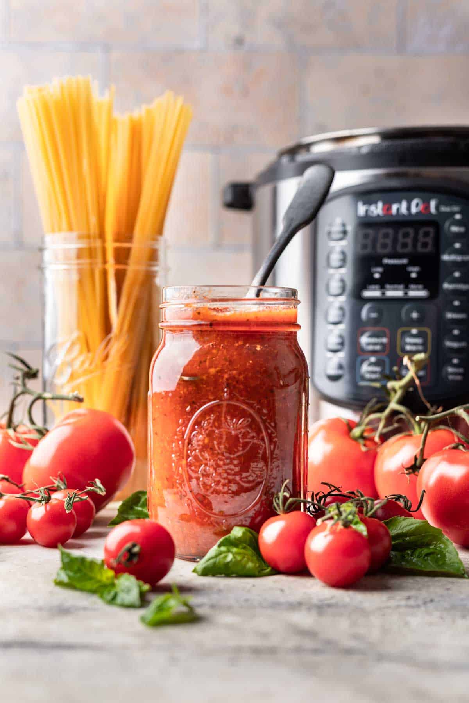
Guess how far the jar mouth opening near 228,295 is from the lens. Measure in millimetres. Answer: Approximately 594 millimetres
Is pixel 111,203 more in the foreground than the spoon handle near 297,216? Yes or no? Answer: No
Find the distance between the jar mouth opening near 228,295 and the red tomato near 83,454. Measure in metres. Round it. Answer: Approximately 0.13 metres
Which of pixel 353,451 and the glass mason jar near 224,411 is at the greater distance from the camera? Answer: Pixel 353,451
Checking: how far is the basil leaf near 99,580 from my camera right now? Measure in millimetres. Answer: Approximately 533 millimetres
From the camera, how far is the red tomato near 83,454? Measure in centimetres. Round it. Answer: Approximately 66 centimetres
